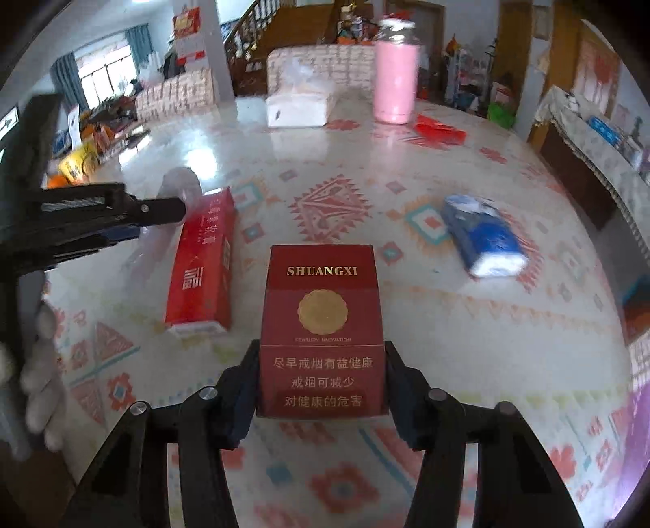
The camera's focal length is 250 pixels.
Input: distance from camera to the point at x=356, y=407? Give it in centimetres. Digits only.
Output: 8.8
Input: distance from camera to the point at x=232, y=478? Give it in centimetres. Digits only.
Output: 10.2
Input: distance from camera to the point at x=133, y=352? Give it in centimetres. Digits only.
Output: 14.7
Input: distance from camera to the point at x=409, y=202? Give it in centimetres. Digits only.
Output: 22.0
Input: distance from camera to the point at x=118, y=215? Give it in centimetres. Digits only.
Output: 9.6
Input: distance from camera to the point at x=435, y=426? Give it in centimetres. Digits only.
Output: 6.0
